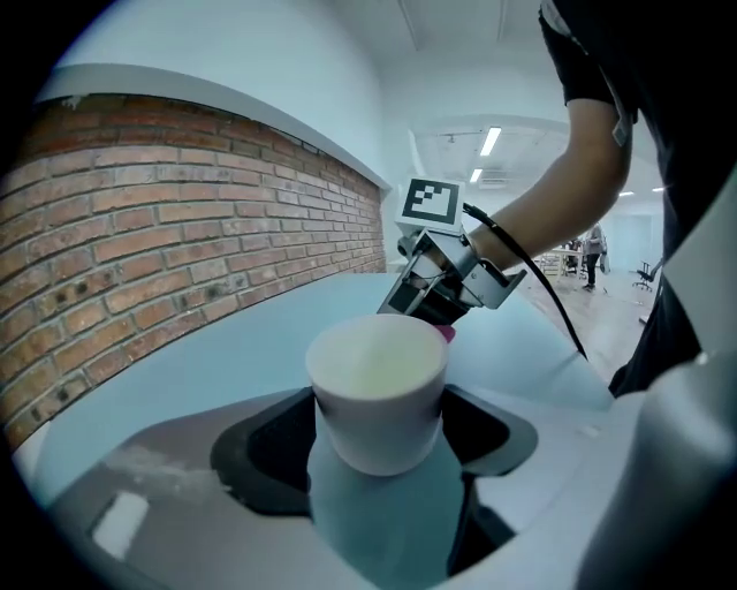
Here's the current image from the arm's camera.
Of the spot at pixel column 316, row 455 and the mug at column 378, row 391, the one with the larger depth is the spot at pixel column 316, row 455.
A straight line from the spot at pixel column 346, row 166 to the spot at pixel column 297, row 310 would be 1.038 m long.
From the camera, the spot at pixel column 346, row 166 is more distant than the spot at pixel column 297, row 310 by 0.518 m.
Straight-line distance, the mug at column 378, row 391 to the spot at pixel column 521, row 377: 0.196 m.
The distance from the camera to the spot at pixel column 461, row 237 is 0.149 m.
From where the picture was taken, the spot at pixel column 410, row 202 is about 0.159 m away.
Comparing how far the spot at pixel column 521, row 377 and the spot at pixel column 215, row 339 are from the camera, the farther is the spot at pixel column 215, row 339.
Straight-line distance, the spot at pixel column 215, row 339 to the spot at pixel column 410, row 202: 0.457 m.
